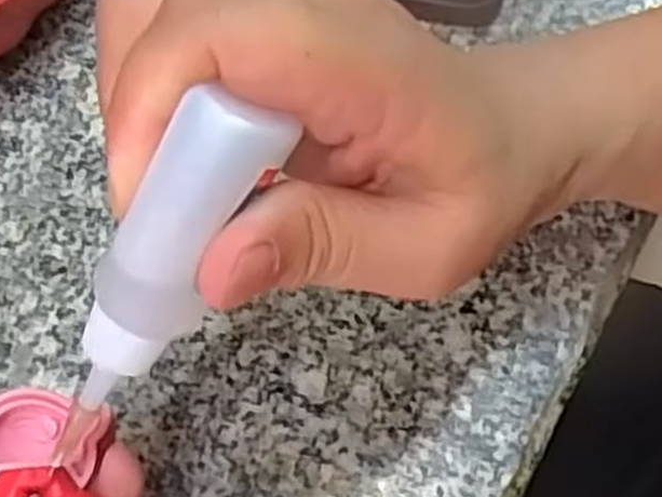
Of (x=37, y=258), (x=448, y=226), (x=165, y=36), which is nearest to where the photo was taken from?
(x=165, y=36)

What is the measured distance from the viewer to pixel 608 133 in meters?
0.222

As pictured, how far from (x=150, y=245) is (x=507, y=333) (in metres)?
0.152

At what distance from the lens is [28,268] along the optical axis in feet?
0.921

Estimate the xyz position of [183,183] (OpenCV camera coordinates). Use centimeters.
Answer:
(-2.6, -1.1, 14.8)

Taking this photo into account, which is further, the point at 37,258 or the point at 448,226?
the point at 37,258

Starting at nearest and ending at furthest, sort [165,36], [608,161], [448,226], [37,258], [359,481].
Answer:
[165,36] < [448,226] < [608,161] < [359,481] < [37,258]

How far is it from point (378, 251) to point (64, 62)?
0.197 meters

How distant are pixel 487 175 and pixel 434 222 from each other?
0.015 meters

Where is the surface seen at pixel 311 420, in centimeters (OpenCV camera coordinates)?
(-0.6, 5.2, 26.1)

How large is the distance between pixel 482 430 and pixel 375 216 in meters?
0.114

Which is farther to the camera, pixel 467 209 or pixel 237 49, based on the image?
pixel 467 209

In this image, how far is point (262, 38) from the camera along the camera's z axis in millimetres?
149

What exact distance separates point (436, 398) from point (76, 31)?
0.193m

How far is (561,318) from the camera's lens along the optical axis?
0.913ft

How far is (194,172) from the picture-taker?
0.148m

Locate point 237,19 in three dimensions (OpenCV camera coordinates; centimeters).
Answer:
(-1.6, -3.9, 14.8)

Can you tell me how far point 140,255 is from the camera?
155 mm

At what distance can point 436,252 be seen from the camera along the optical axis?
0.176m

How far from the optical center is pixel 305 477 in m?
0.253

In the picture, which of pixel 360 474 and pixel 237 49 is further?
pixel 360 474

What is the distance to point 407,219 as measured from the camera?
0.572 feet
